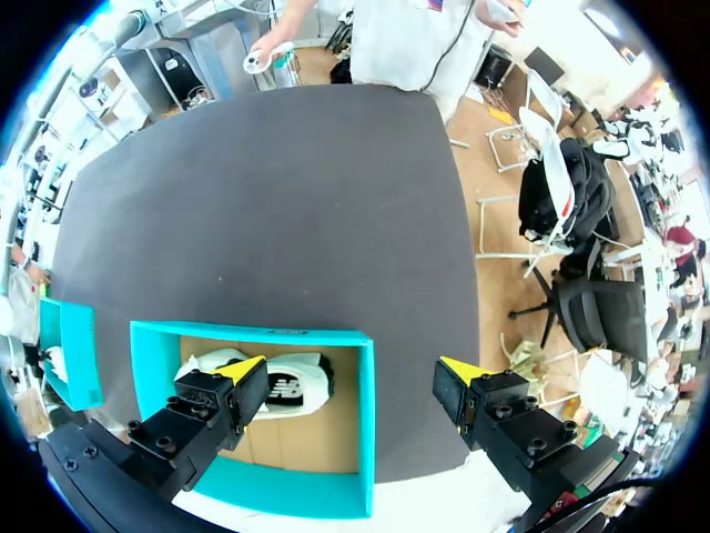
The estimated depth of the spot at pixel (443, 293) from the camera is 41.2cm.
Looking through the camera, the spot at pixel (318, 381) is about 28.6cm away.
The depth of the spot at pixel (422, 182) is 45.4cm.
